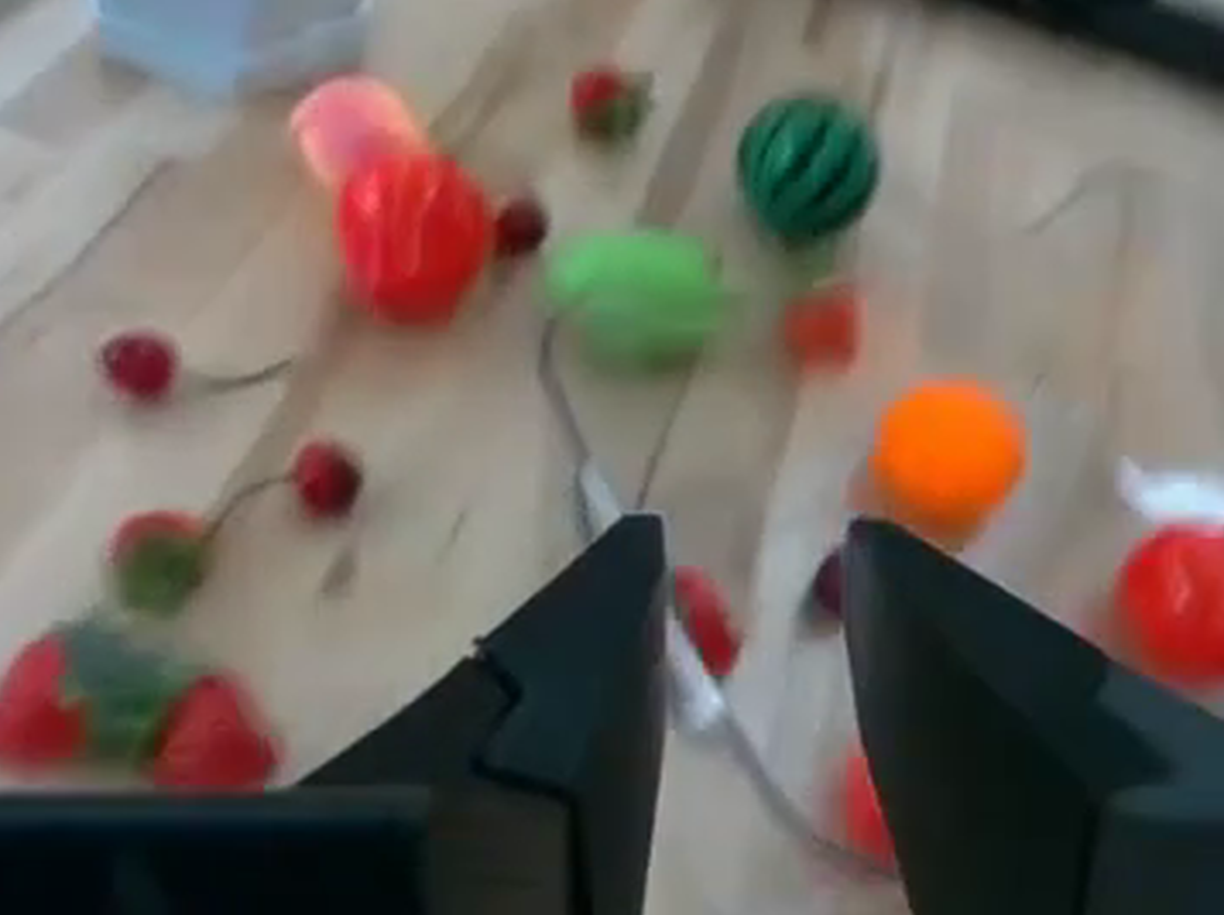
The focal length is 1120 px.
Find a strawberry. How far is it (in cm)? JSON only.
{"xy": [217, 755], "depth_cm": 28.7}
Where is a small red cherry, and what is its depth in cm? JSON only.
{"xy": [324, 467], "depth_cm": 35.3}
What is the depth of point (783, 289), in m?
0.476
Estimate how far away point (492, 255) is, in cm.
45.5
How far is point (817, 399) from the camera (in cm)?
43.9
